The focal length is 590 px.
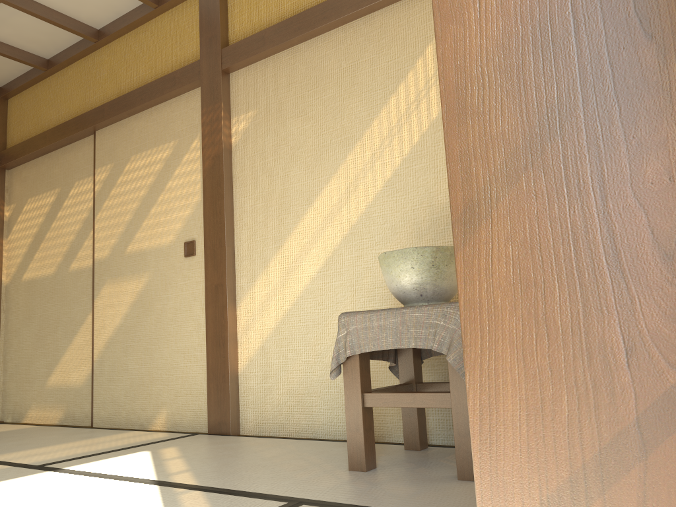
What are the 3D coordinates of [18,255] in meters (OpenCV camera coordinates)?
(-2.78, 0.02, 5.10)

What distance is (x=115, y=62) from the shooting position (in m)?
4.49

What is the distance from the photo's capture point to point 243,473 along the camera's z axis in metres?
2.27

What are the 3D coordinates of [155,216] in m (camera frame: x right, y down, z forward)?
(-1.26, -0.25, 4.03)

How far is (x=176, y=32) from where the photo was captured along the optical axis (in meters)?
4.09

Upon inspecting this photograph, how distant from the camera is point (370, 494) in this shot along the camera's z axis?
6.00ft

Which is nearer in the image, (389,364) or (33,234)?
(389,364)

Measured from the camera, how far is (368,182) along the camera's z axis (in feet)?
10.0

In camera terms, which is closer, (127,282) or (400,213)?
(400,213)

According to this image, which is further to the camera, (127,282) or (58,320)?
(58,320)

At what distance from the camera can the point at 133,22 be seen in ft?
14.1

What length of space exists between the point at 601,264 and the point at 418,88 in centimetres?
268

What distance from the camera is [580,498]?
0.40 meters

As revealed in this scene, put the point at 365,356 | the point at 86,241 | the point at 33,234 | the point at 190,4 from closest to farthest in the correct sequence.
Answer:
the point at 365,356 → the point at 190,4 → the point at 86,241 → the point at 33,234

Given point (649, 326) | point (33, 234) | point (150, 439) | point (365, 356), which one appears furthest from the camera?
point (33, 234)

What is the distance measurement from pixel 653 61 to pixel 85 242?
4.67 meters

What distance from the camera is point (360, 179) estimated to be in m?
3.08

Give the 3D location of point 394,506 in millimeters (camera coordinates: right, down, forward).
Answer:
(162, 727, 1681)

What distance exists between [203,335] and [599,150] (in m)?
3.45

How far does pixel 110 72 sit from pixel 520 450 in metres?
4.76

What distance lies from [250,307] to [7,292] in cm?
293

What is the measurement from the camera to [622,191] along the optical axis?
1.31 feet

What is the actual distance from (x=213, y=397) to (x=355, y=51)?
213cm
